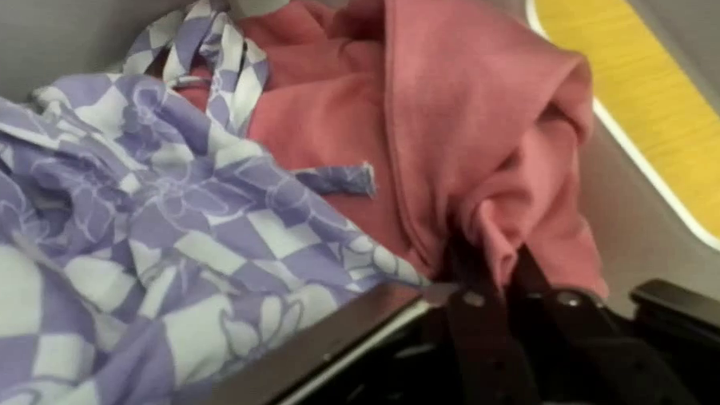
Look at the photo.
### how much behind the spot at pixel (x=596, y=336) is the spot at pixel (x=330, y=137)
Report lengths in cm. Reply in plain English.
Along the optical axis, the spot at pixel (x=330, y=137) is offset behind the spot at pixel (x=596, y=336) by 4.9 centimetres.

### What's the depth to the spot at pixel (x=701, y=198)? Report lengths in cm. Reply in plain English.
The spot at pixel (x=701, y=198) appears at a camera distance of 29.8 centimetres.

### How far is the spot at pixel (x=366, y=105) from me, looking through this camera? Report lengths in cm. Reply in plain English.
Seen from the camera, the spot at pixel (x=366, y=105) lies at a depth of 15.8 centimetres.

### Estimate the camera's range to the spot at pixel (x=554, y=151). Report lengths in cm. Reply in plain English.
By my estimate, the spot at pixel (x=554, y=151) is 14.7 centimetres from the camera.

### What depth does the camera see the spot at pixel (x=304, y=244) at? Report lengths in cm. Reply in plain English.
The estimated depth of the spot at pixel (x=304, y=244) from the camera is 14.5 centimetres.

